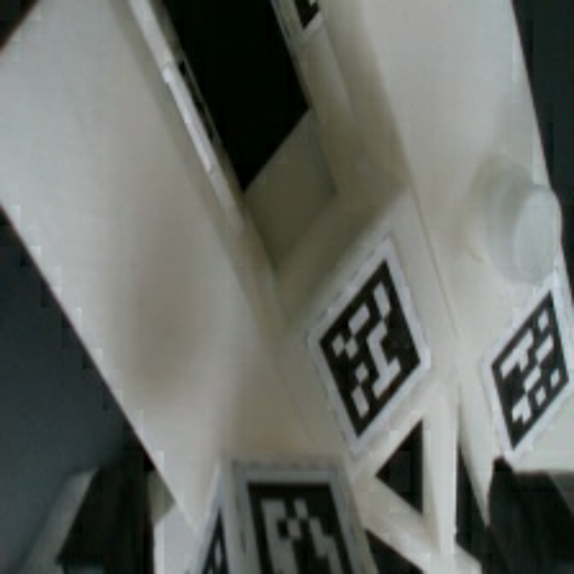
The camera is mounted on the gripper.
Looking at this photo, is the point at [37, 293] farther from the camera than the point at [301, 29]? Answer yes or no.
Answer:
Yes
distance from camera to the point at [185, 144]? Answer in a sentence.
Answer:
Looking through the camera, the point at [185, 144] is about 8.3 cm away.
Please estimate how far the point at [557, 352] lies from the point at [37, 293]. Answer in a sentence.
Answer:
Measured point to point, the point at [557, 352] and the point at [37, 293] are 19.3 cm apart.
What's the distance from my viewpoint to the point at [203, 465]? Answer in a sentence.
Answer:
The photo places the point at [203, 465] at a depth of 9.4 cm.
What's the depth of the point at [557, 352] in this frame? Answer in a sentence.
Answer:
The depth of the point at [557, 352] is 11.1 cm.
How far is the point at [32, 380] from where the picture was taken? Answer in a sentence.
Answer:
The camera sees the point at [32, 380] at a depth of 18.1 cm.
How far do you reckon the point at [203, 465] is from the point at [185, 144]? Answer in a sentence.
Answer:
The point at [203, 465] and the point at [185, 144] sit about 4.1 cm from each other.
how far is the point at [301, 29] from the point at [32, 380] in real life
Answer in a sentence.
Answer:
In the real scene, the point at [32, 380] and the point at [301, 29] are separated by 14.5 cm, point to point.
